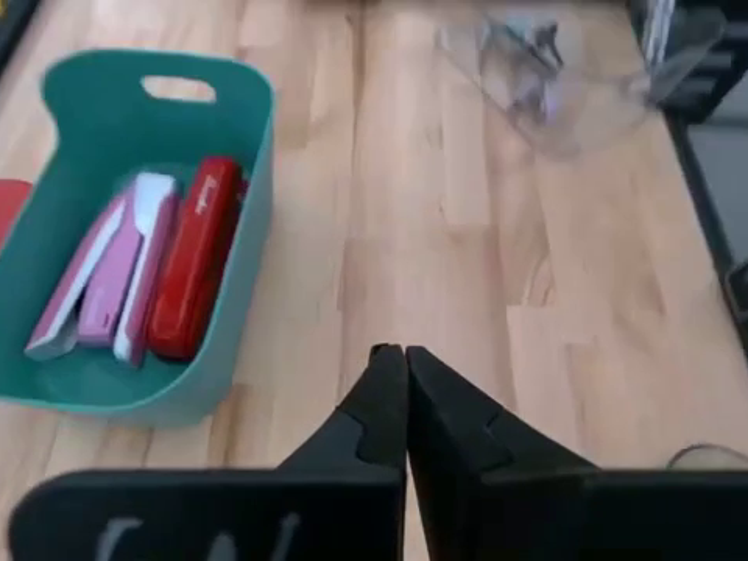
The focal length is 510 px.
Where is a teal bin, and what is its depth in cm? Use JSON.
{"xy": [130, 131], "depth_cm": 43.6}
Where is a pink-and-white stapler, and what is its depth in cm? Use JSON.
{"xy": [112, 267], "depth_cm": 39.5}
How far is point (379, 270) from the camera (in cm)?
44.1
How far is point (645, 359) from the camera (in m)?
0.410
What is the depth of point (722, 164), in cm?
60.5
